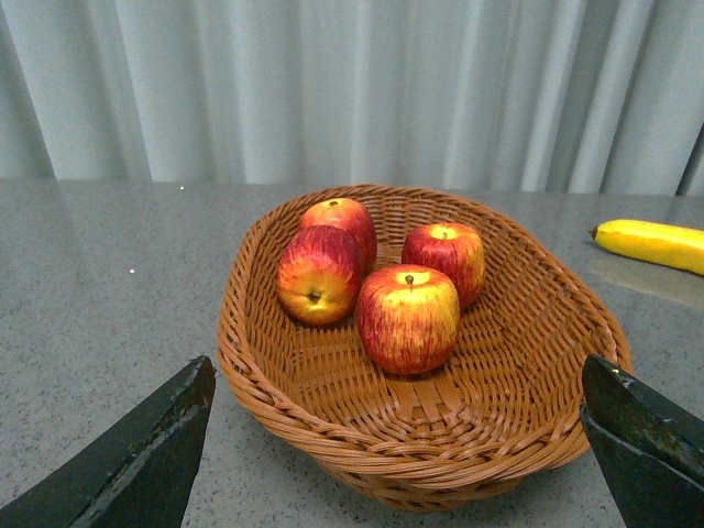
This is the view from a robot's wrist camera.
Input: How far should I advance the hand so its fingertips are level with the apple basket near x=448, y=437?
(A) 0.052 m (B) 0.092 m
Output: B
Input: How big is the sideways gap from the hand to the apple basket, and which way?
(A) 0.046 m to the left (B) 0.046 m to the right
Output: B
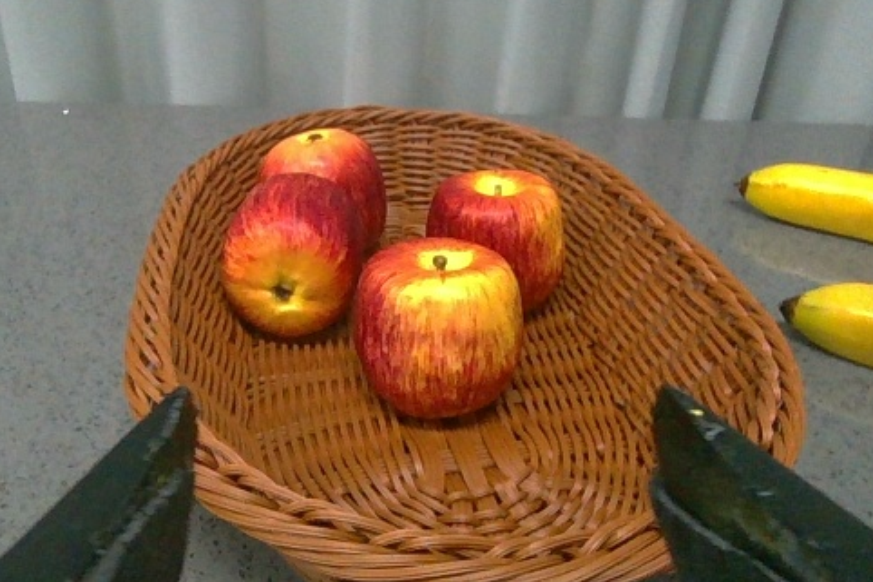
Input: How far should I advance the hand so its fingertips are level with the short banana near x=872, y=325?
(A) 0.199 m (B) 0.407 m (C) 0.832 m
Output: A
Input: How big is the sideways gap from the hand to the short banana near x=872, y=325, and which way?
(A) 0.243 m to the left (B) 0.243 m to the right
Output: B
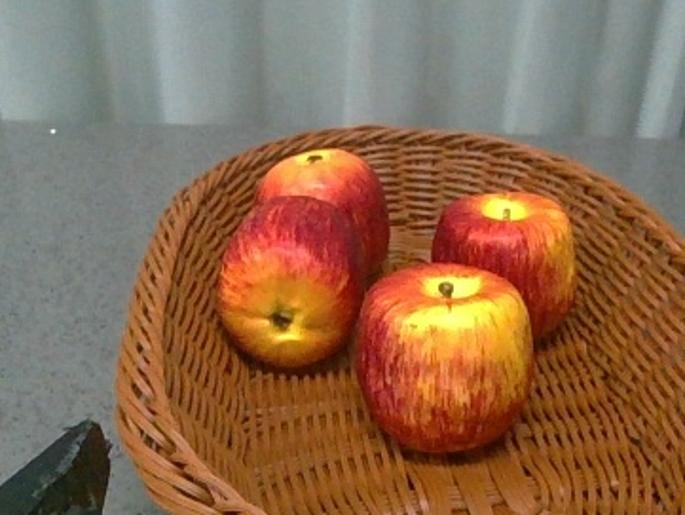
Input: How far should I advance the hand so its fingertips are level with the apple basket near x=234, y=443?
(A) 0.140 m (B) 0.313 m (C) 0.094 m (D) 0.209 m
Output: A
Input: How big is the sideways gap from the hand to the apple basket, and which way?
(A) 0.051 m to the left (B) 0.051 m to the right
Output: A
